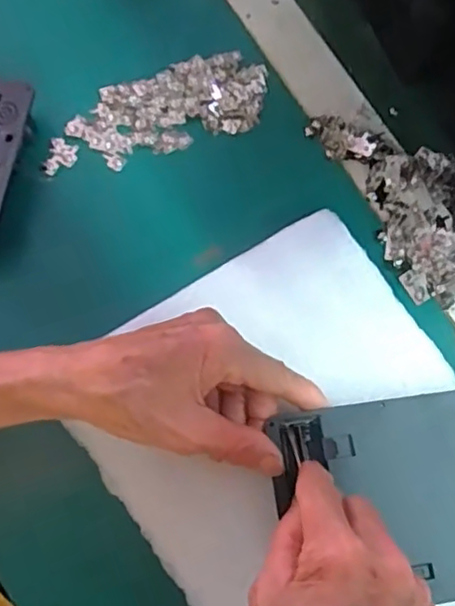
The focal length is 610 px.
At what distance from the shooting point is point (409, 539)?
30.8cm

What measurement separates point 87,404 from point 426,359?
19.5 cm

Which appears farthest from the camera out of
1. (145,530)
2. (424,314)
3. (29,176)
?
(29,176)

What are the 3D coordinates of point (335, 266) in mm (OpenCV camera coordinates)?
(64, -20, 367)

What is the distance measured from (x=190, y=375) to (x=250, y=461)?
0.190 ft

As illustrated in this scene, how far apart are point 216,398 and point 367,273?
11.7 centimetres

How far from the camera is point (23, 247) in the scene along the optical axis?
40.0 centimetres

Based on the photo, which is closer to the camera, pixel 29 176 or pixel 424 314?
pixel 424 314

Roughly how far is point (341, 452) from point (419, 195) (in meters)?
0.170

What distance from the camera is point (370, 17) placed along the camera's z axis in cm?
44.2

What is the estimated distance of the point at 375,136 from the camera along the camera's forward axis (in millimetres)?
401

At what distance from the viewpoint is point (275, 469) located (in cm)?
31.4

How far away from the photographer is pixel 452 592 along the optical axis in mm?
297

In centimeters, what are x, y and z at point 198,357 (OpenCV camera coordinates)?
(-1.3, 2.7, 29.4)

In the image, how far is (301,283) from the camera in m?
0.365

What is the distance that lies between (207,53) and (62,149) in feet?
0.367

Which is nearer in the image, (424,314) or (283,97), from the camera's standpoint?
(424,314)

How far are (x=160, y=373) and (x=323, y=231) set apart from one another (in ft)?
0.469

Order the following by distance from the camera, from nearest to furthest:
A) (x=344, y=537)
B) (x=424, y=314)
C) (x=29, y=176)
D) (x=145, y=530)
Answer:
(x=344, y=537) < (x=145, y=530) < (x=424, y=314) < (x=29, y=176)

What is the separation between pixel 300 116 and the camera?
0.415m

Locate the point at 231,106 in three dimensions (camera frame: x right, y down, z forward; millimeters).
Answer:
(4, -121, 416)

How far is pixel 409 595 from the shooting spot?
0.775 ft
